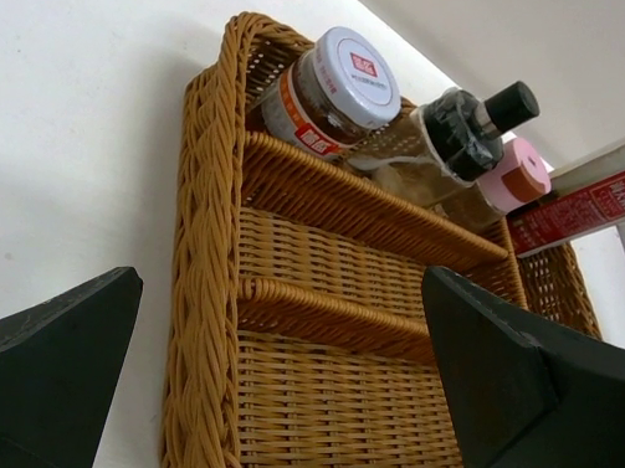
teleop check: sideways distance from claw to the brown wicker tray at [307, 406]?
The lateral offset of the brown wicker tray at [307, 406] from the gripper fingertips is 0.5 inches to the right.
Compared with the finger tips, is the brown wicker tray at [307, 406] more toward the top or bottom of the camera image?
The brown wicker tray at [307, 406] is nearer the bottom of the camera image than the finger tips.
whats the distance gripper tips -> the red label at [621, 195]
The gap from the gripper tips to the red label at [621, 195] is around 13.8 inches.
